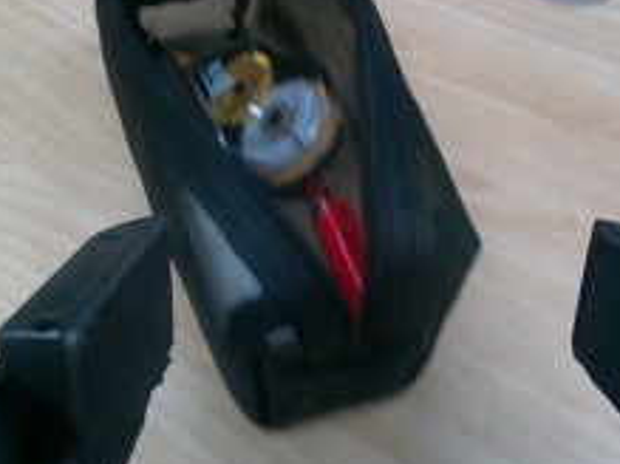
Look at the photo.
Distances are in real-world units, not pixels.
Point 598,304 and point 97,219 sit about 6.9 inches from each other.
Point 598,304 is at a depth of 3.8 inches.
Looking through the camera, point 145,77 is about 5.8 inches away.
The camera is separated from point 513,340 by 7.5 inches.
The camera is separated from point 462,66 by 11.0 inches.
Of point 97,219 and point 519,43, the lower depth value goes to point 97,219.
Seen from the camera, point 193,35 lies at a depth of 11.3 inches.
